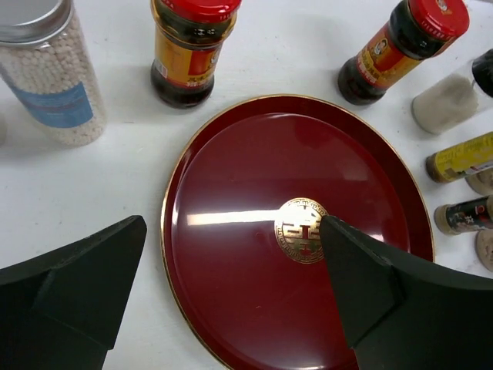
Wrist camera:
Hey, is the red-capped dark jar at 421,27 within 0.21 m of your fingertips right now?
No

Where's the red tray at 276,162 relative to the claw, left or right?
right

